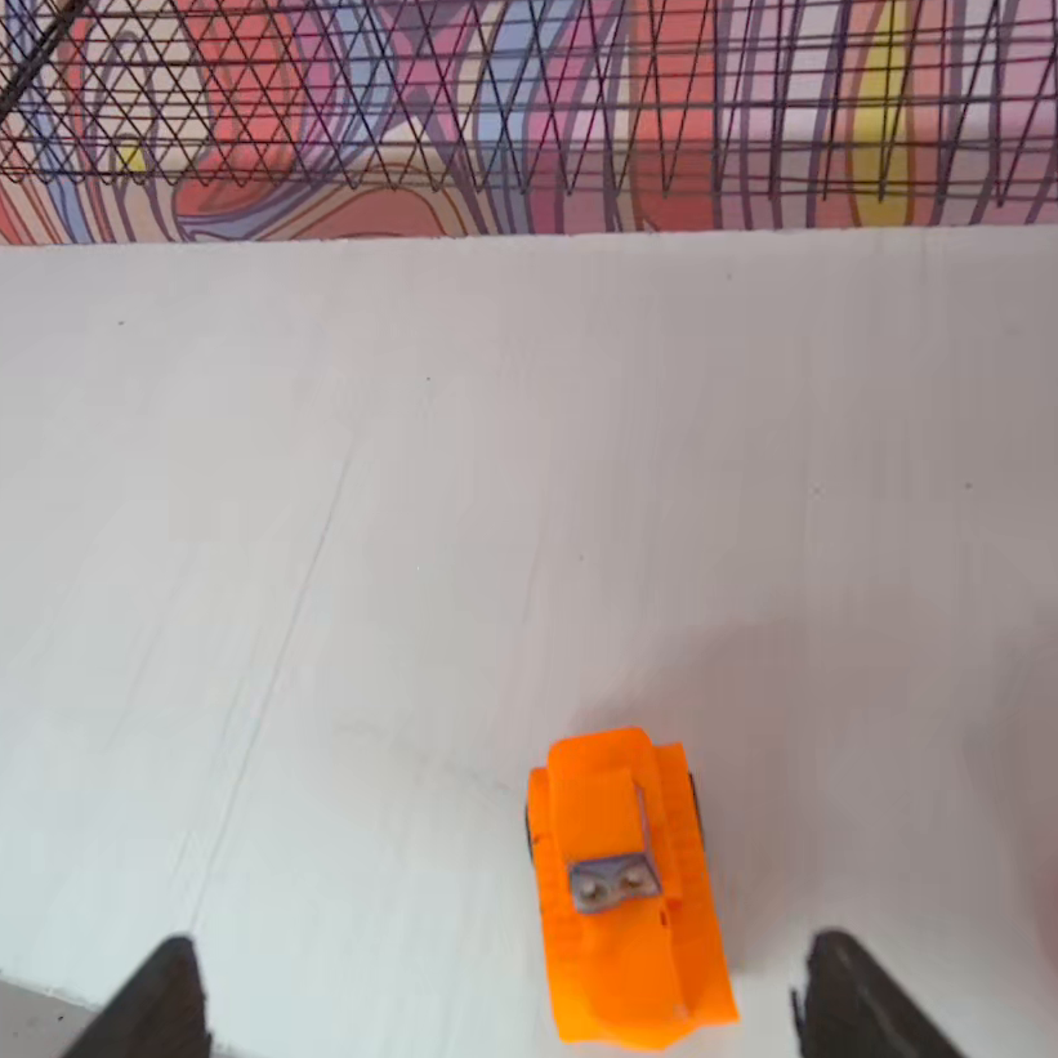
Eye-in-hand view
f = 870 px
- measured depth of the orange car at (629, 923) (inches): 5.3
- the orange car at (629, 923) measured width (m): 0.028
